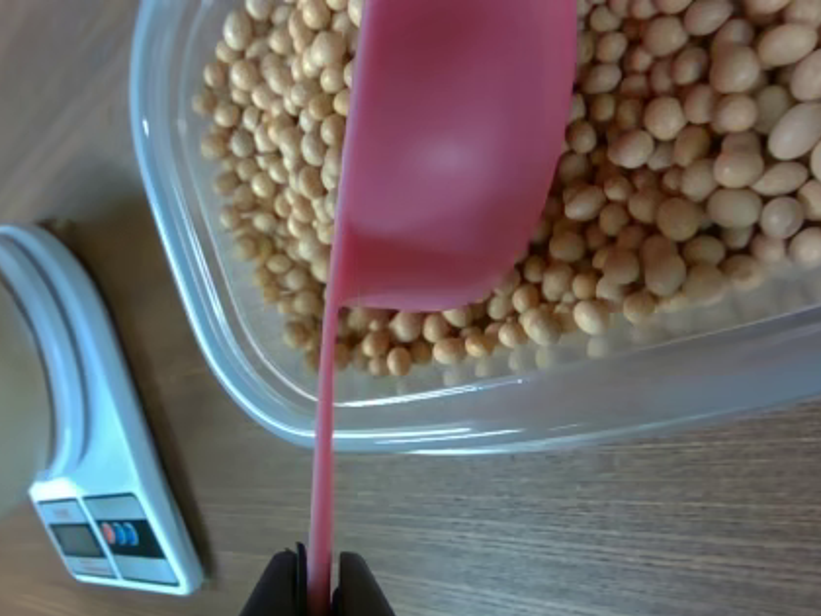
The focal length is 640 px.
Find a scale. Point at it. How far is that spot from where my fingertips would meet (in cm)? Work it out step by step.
Where the fingertips would meet: pixel (318, 584), depth ≈ 9.5 cm
Scale: pixel (102, 499), depth ≈ 34.6 cm
Forward = object depth - fingertip depth = 34.6 - 9.5 = 25.1 cm
Right of the fingertips ≈ -11.9 cm
Down from the fingertips ≈ 4.6 cm
Distance = √(forward² + right² + down²) = √(25.1² + (-11.9)² + 4.6²) = 28.2 cm
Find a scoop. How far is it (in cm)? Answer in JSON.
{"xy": [464, 65], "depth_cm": 9.8}
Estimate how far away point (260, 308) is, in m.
0.16
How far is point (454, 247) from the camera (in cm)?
11.1
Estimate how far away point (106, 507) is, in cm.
34.7
